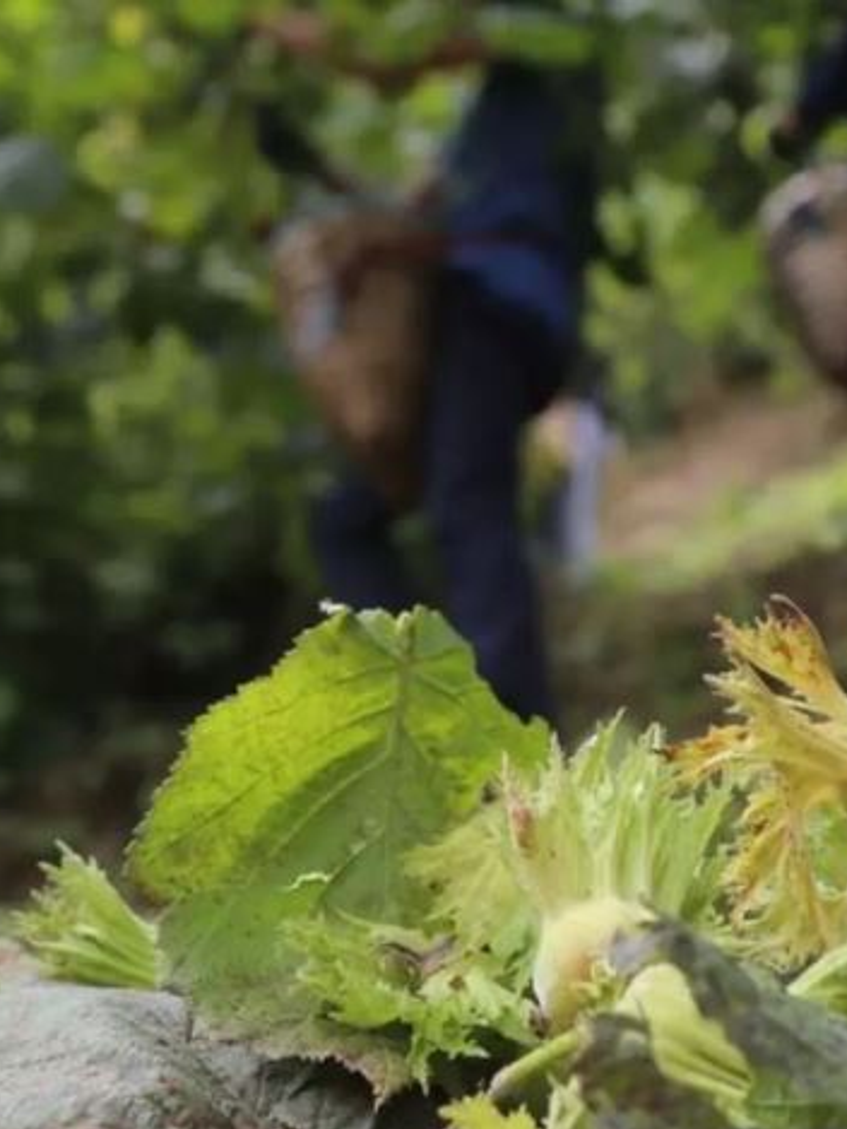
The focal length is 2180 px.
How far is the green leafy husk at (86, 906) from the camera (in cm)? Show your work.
Endpoints: (42, 862), (153, 989)
Real size ~ 4.4 cm
Size in pixels = sqrt((153 - 42)**2 + (989 - 862)**2) = 169 px
Depth = focal length * real size / size in pixels = 2180 * 4.4 / 169 = 56.8 cm
